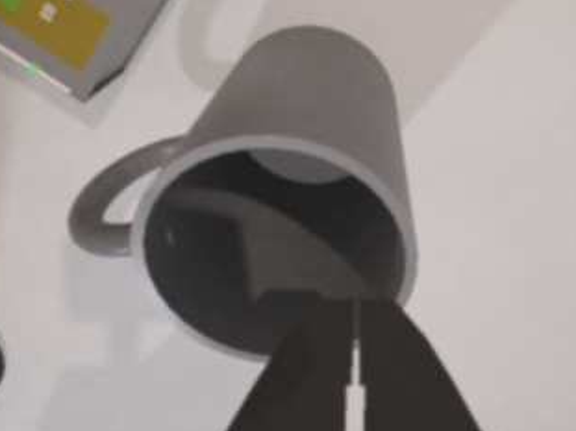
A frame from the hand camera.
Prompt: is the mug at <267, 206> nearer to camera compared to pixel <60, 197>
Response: yes

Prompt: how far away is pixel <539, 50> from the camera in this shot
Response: 19.3 centimeters

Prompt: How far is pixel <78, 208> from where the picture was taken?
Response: 17.0 centimeters

